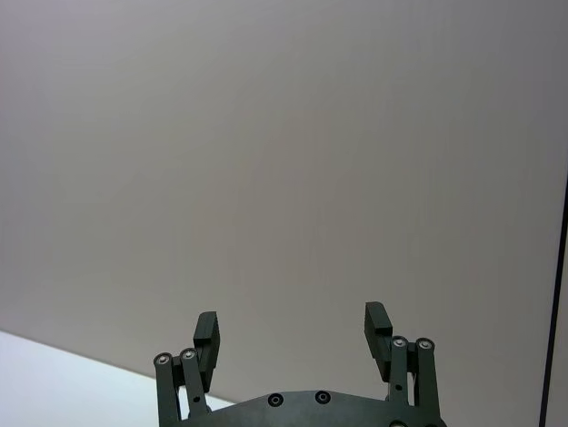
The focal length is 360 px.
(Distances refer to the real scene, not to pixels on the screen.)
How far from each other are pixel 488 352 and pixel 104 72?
0.540 meters

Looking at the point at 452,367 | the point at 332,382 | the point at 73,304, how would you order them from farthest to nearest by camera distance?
the point at 73,304 → the point at 332,382 → the point at 452,367

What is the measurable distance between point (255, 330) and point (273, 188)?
6.80 inches

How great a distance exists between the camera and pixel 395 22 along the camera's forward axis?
312 millimetres

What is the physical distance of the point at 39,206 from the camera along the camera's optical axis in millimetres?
562

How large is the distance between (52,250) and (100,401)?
280 millimetres

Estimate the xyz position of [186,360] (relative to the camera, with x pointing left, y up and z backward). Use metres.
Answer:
(0.037, -0.056, -0.136)

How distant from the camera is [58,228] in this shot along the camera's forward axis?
0.552 meters

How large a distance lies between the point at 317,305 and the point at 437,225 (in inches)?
5.94

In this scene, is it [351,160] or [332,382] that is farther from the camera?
[332,382]

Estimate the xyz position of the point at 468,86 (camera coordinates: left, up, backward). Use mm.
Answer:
(-155, 106, -297)

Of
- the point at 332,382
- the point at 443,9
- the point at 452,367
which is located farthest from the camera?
the point at 332,382

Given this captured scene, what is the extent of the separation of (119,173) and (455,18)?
0.423 m

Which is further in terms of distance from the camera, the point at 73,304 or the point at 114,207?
the point at 73,304

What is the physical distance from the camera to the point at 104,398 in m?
0.405

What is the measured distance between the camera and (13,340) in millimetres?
517

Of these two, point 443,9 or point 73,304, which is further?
point 73,304

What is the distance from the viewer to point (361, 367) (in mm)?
380

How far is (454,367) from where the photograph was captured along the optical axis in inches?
13.36

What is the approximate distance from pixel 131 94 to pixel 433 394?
1.513ft

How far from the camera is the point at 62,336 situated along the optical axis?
594 millimetres

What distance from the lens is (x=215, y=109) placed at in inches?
15.82

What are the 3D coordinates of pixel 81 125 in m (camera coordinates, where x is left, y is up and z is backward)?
(0.282, 0.123, -0.495)
